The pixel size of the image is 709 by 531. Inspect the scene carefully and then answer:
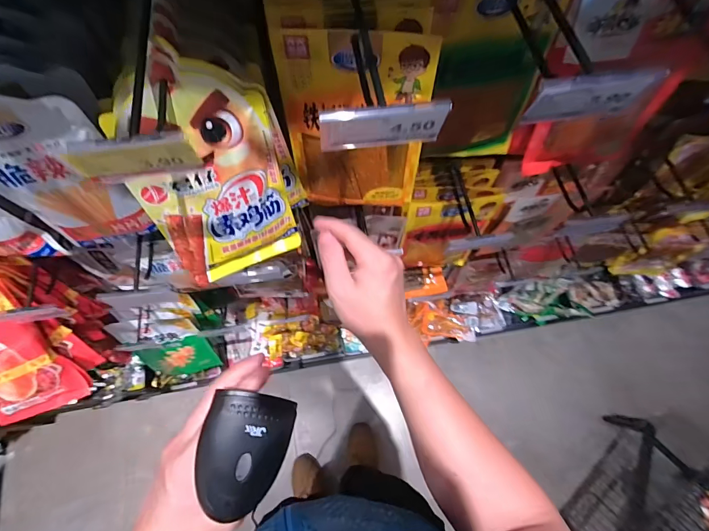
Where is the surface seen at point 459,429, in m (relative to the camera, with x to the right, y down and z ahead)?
(0.103, 0.160, 0.360)

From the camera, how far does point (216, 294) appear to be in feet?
3.60

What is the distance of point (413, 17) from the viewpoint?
0.39m

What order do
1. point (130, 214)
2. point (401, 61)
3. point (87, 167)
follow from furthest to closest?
point (130, 214) > point (401, 61) > point (87, 167)

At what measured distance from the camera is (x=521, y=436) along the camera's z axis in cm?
161.5

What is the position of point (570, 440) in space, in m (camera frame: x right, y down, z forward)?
(0.879, 0.714, 1.501)

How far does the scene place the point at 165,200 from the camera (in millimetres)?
417

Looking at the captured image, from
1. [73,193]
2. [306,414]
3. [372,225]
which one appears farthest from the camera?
[306,414]

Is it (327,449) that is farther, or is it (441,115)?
(327,449)

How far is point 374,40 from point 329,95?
0.08 meters

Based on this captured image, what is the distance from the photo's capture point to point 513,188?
69.6cm

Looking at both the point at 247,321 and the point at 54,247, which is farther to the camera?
the point at 247,321

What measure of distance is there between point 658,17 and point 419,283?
0.62m

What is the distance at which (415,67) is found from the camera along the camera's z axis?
1.250 ft

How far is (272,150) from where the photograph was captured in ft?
1.44

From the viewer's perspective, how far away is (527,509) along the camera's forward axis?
334mm

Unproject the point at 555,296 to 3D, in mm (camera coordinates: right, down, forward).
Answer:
(762, 119, 1398)

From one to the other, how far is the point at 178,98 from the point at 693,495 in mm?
1493

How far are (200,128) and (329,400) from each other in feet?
4.09

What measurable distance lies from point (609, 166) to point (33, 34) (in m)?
1.00

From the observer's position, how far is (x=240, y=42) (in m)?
0.41

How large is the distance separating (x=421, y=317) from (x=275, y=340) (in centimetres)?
51.0

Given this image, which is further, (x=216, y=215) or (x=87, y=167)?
(x=216, y=215)
